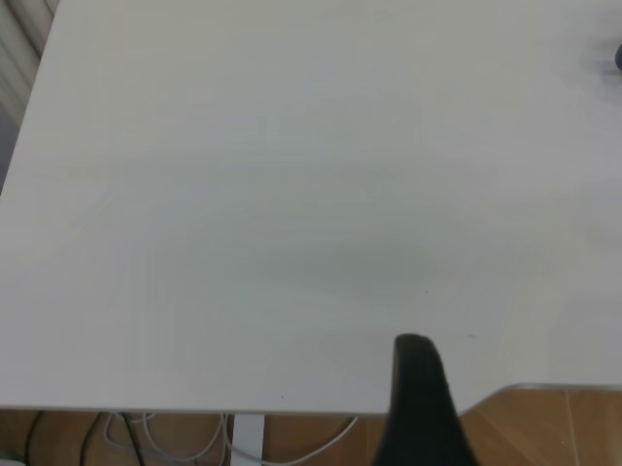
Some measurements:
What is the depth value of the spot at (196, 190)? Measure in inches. 21.6 in
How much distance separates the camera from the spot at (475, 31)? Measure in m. 0.609 m
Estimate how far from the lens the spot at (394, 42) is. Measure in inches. 24.0 in
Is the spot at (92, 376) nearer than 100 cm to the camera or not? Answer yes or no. Yes
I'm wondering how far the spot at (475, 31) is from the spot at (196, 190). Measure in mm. 324 mm
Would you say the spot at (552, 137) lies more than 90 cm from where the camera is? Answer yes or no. No
